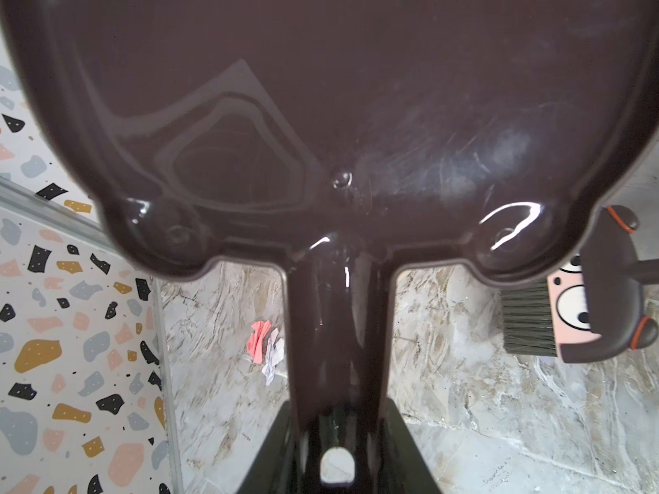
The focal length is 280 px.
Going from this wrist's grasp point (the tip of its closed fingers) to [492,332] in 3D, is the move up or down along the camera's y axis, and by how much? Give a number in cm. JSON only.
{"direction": "down", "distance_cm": 5.1}

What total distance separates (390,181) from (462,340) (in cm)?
36.5

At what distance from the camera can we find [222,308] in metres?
0.530

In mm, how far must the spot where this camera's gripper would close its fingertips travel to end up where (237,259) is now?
60

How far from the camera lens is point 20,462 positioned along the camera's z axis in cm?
34.2

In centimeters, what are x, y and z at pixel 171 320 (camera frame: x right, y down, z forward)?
(-31.8, 13.9, 56.1)

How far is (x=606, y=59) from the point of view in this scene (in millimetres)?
65

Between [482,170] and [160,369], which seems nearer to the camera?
[482,170]

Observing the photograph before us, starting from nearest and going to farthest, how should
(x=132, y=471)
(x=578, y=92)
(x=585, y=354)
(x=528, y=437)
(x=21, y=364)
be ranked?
(x=578, y=92) < (x=585, y=354) < (x=528, y=437) < (x=21, y=364) < (x=132, y=471)

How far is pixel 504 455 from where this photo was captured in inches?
12.09

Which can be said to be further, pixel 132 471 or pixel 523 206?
pixel 132 471

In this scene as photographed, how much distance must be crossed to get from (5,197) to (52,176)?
0.232ft

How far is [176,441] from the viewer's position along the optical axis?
0.457 meters

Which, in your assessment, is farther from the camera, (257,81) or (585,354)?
(585,354)

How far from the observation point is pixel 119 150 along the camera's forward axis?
0.074 metres

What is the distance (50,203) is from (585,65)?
74.0 centimetres

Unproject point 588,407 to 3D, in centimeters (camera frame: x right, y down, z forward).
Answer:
(29.5, 17.0, 29.9)

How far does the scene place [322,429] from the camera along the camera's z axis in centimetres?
7.2

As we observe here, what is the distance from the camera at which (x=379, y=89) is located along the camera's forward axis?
0.069 metres

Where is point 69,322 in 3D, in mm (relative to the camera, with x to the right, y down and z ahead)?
(-447, 121, 480)

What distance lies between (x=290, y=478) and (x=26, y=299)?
0.607 m

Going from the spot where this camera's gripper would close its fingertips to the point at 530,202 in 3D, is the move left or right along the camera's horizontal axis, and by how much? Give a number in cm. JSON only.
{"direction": "right", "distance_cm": 5.2}

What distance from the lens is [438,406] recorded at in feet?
1.145

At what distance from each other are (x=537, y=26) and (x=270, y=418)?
0.479m

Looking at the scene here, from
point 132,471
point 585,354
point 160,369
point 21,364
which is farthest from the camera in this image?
point 160,369

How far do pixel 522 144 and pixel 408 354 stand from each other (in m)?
0.363

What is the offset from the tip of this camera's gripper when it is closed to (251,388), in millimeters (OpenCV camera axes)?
(-127, 161, 355)
